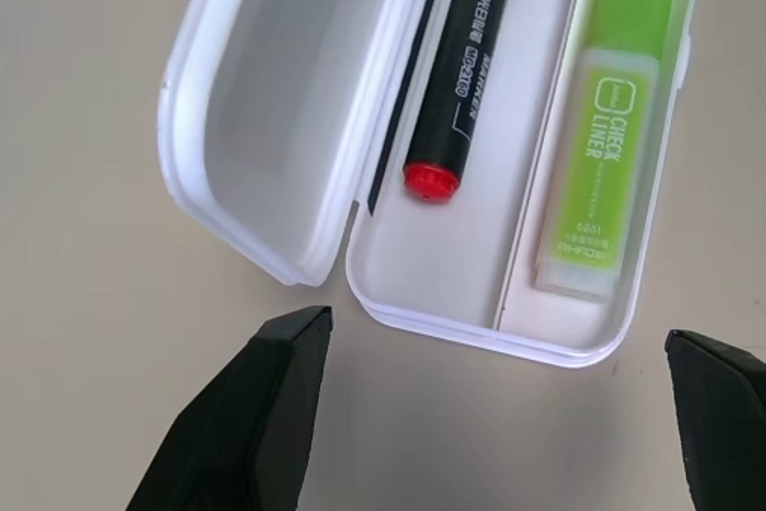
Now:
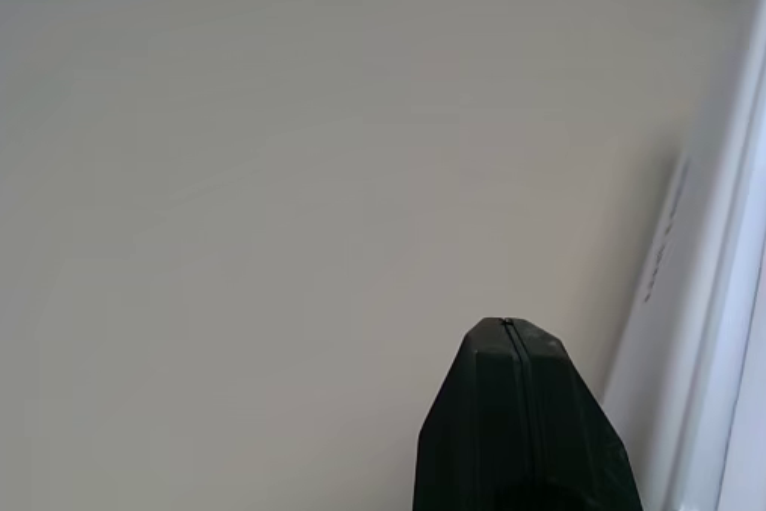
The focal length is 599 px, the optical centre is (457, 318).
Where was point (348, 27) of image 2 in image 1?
out of view
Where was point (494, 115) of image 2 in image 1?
out of view
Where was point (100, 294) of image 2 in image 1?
out of view
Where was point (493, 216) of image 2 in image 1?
out of view
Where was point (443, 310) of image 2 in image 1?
hidden
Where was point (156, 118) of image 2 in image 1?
out of view
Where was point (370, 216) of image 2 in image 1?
out of view
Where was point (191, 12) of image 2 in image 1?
out of view
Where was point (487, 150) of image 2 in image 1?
out of view
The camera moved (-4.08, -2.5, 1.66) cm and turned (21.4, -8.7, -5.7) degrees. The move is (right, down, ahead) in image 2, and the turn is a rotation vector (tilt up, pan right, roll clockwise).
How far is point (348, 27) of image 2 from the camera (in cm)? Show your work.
In image 1: out of view, so can't triangulate
Depth by eye ≈ 35.2 cm
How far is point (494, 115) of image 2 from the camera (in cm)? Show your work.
In image 1: out of view, so can't triangulate
Depth by eye ≈ 28.1 cm
